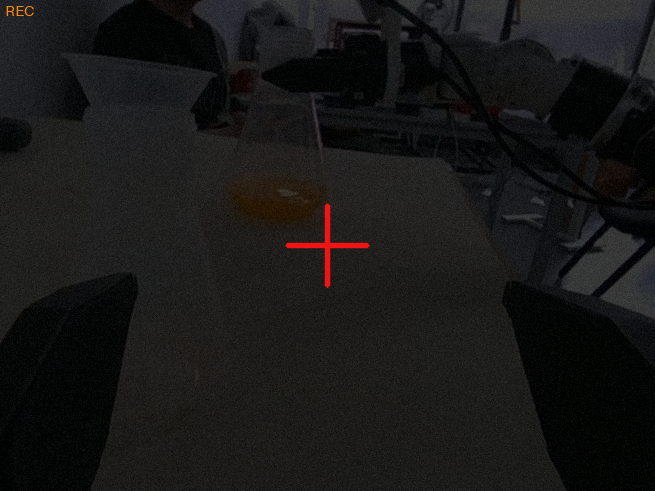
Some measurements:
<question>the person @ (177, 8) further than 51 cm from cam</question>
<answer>yes</answer>
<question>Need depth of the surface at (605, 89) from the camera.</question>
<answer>about 42.5 cm</answer>
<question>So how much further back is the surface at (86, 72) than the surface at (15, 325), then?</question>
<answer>about 11.5 cm</answer>
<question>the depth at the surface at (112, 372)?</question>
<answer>about 8.6 cm</answer>
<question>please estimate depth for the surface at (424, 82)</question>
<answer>about 45.0 cm</answer>
